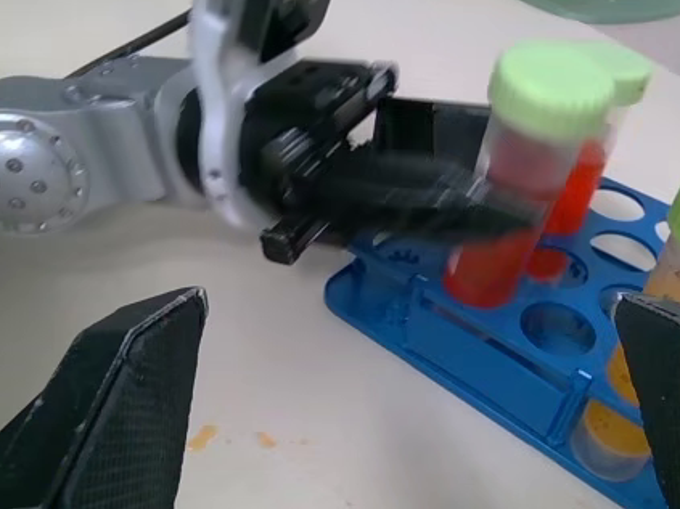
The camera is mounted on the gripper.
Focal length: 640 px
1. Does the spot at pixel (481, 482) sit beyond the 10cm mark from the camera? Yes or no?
yes
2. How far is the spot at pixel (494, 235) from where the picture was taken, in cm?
19.5
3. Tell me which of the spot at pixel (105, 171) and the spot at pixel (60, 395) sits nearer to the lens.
spot at pixel (60, 395)
